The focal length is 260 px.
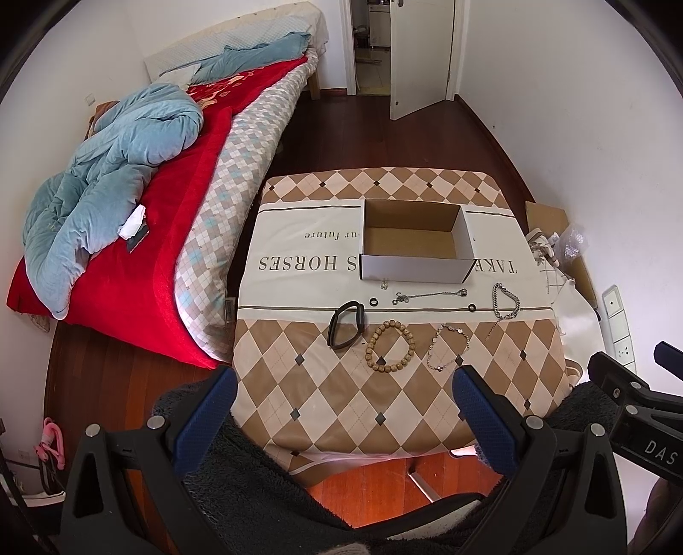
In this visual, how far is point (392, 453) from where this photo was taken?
12.34 inches

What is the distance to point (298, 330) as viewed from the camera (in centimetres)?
40.3

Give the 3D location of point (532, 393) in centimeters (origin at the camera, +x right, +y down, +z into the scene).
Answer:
(30.9, 16.9, 32.2)

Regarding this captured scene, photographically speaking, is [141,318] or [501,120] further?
[501,120]

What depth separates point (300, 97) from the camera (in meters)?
1.808

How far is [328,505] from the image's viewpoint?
23.43 inches

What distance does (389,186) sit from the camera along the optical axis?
545 mm

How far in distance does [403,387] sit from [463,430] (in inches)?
4.58

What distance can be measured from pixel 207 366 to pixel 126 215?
1.496ft

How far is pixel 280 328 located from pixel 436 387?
0.256m

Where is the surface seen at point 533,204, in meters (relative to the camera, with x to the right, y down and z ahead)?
(0.730, -0.329, 0.776)

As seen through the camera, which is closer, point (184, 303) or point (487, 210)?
point (184, 303)

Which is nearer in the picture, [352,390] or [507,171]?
[352,390]

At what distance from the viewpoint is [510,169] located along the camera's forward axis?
1.188m

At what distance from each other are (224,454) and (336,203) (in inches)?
19.48

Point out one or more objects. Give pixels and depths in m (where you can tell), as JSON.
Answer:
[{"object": "thick silver chain bracelet", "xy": [506, 301]}, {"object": "black band", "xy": [346, 324]}, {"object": "thin chain", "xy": [429, 294]}, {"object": "thin silver bracelet", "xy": [448, 347]}, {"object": "wooden bead bracelet", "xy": [390, 347]}, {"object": "cloth-covered table", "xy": [341, 398], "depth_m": 0.352}]

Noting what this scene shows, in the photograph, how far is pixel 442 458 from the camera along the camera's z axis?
2.115 ft

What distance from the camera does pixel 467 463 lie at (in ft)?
2.048
